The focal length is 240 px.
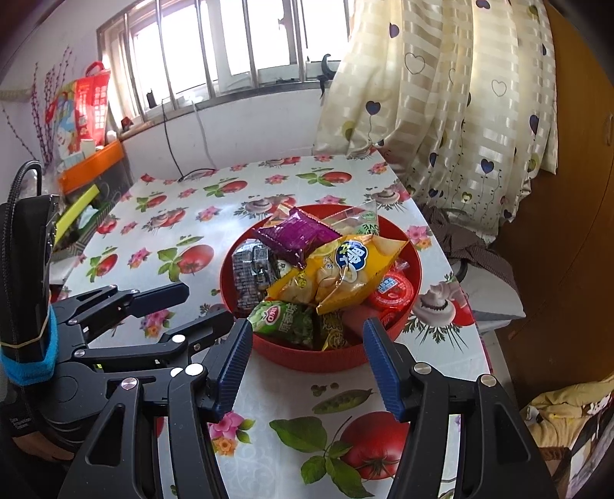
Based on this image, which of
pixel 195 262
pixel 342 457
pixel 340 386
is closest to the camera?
pixel 342 457

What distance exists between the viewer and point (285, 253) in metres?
0.21

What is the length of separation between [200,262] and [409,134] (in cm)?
51.9

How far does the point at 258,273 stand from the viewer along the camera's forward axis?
23.4 cm

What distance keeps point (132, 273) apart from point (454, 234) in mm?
826

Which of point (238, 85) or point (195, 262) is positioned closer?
point (195, 262)

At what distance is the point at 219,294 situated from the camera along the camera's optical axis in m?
0.29

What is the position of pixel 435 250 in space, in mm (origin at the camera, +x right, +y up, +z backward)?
(181, 15, -297)

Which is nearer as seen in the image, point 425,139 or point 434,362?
point 434,362

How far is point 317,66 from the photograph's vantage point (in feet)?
1.76

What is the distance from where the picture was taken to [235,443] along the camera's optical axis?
0.524 ft

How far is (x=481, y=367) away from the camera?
0.18m

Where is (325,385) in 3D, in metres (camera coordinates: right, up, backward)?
(0.018, -0.117, -0.199)

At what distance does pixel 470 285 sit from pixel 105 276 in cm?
88.2

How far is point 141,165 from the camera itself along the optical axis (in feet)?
2.19

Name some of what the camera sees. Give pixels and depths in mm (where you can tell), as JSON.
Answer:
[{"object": "black packet", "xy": [250, 276], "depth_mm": 235}, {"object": "orange tray", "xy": [92, 161]}, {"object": "yellow chip bag", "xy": [345, 269], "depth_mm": 185}, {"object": "green packet", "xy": [284, 319], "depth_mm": 199}, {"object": "purple packet", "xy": [296, 238], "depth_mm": 209}, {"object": "red bowl", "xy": [307, 361], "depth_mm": 184}]

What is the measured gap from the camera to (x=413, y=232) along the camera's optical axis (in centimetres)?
33.8

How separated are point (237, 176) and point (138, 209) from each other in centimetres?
30.3
